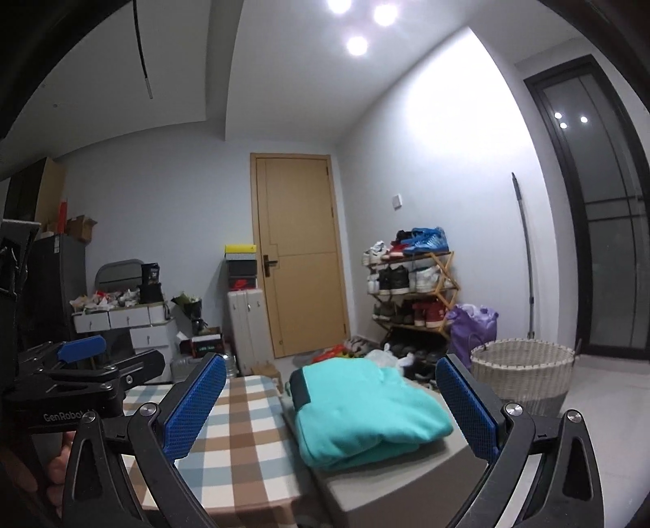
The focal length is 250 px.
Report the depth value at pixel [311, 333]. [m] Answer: Roughly 2.329 m from the viewpoint.
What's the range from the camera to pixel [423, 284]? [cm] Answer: Approximately 125.1 cm.
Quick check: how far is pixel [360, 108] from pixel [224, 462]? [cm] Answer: Close to 251.6 cm.
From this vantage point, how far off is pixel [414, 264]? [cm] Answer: 134.5 cm from the camera.
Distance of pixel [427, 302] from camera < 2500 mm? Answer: Yes.
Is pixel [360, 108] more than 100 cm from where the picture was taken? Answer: Yes.
